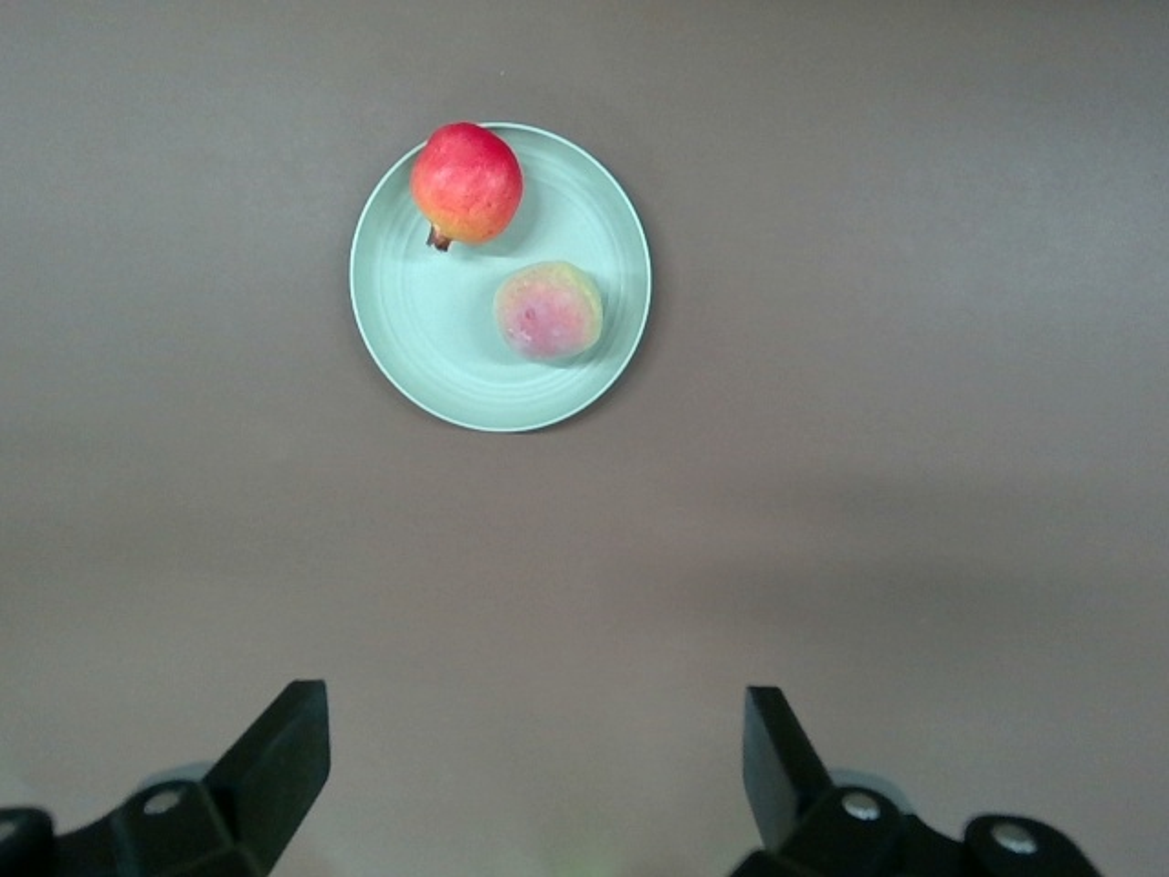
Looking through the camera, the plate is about 55.2cm away.
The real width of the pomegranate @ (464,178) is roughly 7.5cm.
